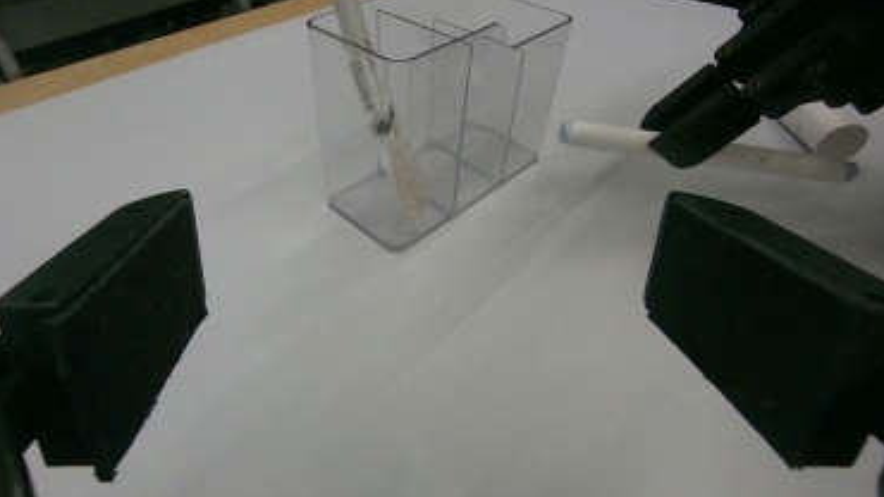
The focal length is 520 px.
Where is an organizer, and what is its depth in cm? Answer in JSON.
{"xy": [469, 44], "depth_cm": 21.4}
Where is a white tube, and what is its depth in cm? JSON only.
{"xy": [835, 137], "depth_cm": 30.4}
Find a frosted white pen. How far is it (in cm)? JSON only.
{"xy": [775, 161], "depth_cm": 25.5}
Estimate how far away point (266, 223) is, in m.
0.283
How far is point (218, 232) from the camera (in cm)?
27.8
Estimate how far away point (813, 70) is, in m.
0.196
